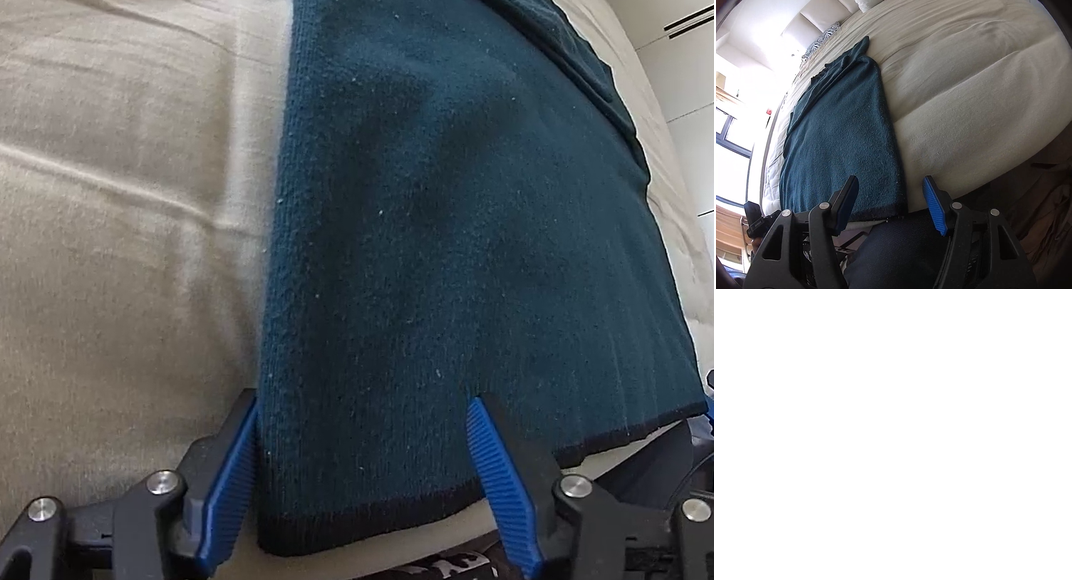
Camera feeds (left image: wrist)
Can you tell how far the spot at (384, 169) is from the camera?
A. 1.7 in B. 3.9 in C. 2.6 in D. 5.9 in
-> D
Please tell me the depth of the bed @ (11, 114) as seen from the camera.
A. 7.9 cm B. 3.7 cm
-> A
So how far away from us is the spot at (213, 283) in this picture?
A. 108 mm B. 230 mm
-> A
